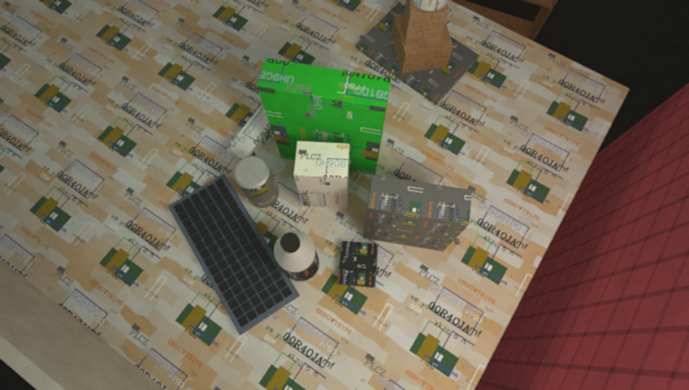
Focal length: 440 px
(1) what depth is the box seen at x=322, y=174 at
In mm, please.
Solution: 740 millimetres
(2) am i right that the bottle seen at x=296, y=255 is further from camera than the spot at pixel x=395, y=8
True or false?
Solution: false
(3) Estimate depth: the spot at pixel x=36, y=136. In mm, please.
Solution: 960 millimetres
(4) depth from camera for the spot at pixel x=226, y=244
In mm, please.
Solution: 859 millimetres
